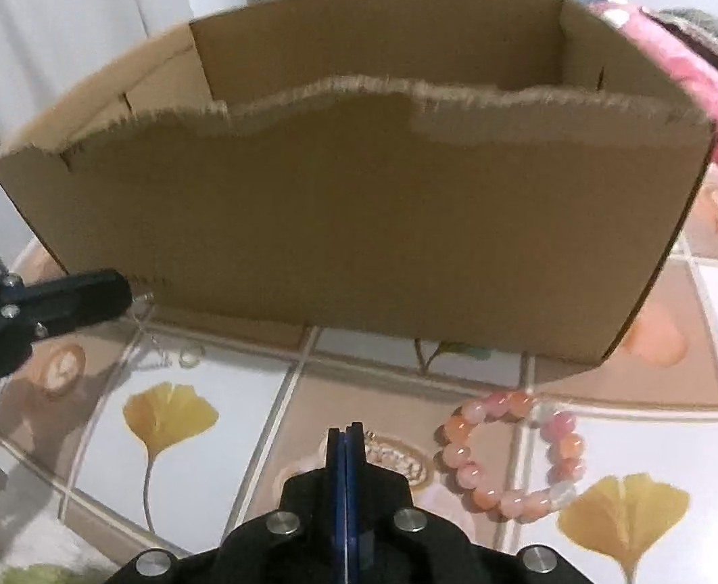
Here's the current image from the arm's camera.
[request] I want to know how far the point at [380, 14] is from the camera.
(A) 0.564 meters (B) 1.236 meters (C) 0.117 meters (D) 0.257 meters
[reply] (D)
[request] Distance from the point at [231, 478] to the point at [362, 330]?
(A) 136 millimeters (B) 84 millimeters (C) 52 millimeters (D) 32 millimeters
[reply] (B)
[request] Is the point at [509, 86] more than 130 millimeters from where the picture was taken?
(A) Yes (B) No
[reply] (A)
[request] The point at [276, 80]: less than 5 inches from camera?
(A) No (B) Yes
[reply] (A)
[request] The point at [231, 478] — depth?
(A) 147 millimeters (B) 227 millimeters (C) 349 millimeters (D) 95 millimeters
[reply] (A)
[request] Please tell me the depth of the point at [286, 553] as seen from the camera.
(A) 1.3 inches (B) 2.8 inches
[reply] (B)
